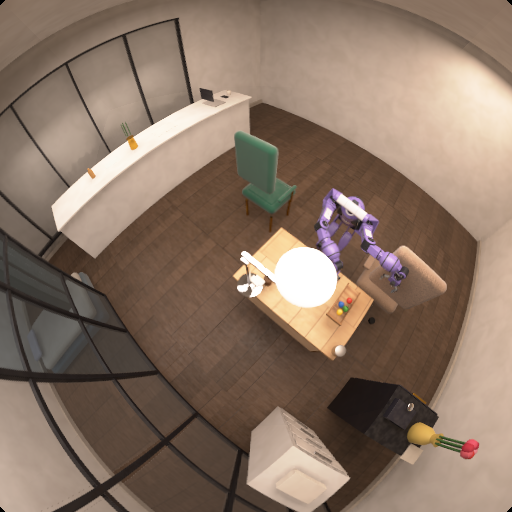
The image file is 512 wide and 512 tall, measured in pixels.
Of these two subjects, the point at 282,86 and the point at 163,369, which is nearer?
the point at 163,369

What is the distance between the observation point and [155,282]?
274.1 cm

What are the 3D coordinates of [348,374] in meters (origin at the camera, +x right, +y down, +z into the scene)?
(1.130, 1.448, 2.200)

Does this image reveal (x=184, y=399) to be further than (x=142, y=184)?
No

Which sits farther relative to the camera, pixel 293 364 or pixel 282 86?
pixel 282 86

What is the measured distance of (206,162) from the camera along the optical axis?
3686mm

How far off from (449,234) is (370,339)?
2.883 m

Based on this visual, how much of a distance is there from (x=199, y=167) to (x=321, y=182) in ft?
7.228

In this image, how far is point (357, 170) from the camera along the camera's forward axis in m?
3.666

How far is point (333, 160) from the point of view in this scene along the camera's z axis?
12.367 feet

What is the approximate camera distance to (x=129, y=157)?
249.4 centimetres

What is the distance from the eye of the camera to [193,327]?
8.167ft

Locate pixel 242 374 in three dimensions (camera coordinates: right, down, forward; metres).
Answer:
(-0.157, 1.375, 2.248)

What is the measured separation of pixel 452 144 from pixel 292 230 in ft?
11.528

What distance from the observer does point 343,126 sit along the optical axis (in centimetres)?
394.4

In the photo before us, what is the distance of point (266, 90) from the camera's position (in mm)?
4481

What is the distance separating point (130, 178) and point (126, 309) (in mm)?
1874

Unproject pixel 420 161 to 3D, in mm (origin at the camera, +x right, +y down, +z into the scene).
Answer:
(3300, -1896, 3160)

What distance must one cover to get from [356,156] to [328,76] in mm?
1849

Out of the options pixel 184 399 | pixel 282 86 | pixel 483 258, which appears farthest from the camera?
pixel 282 86

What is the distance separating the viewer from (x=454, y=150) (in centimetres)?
240.6

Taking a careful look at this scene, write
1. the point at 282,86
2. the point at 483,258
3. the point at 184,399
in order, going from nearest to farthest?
the point at 184,399 → the point at 483,258 → the point at 282,86

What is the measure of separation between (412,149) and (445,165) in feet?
2.472
